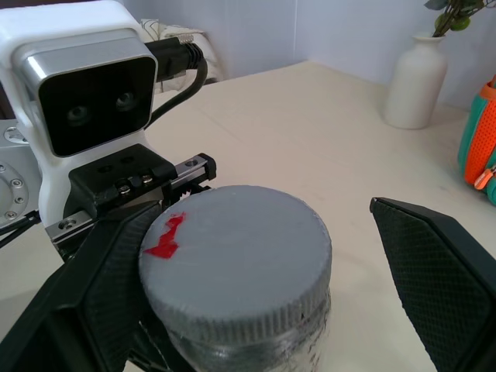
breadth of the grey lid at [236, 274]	2 inches
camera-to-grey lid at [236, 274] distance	3 inches
